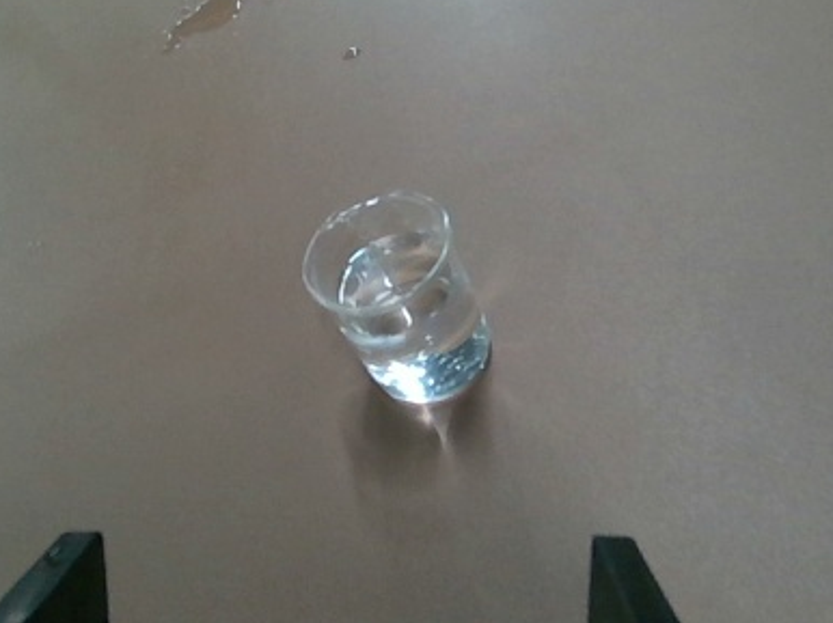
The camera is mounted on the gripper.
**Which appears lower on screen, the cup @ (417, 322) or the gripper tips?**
The gripper tips

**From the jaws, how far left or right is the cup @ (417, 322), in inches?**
Right by 0.5 in

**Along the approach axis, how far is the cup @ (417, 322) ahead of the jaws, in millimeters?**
About 93 mm

